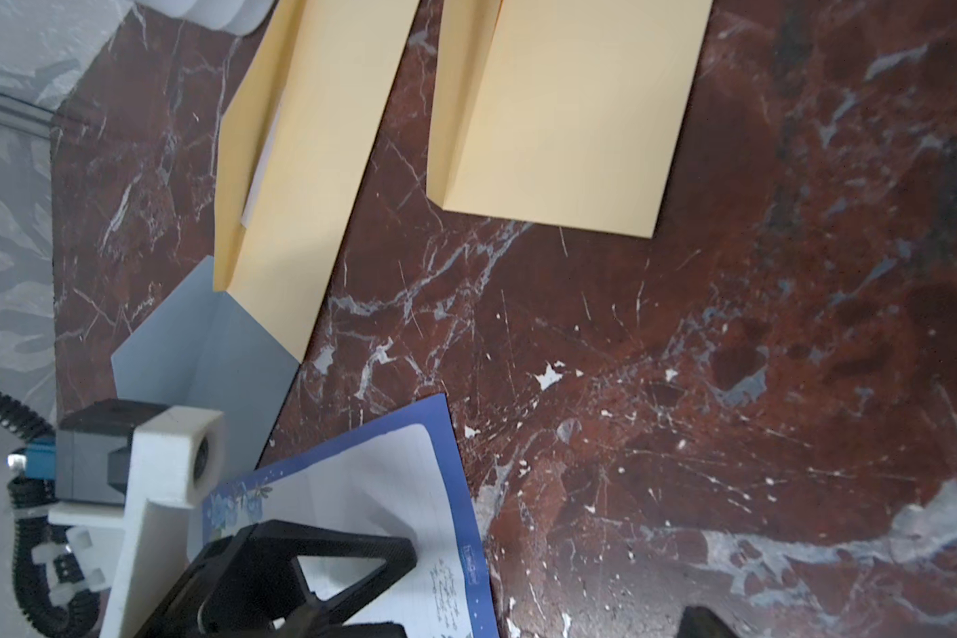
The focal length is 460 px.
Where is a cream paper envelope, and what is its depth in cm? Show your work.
Pixel: (330, 49)
Opposite edges: (222, 121), (364, 167)
Size in the image = √((364 − 222)² + (167 − 121)²) = 149 px
Real size ≈ 9.5 cm
Depth = focal length × real size / size in the image = 460 × 9.5 / 149 = 29.3 cm
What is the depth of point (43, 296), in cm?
63.9
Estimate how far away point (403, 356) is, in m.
0.251
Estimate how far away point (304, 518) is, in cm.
29.8
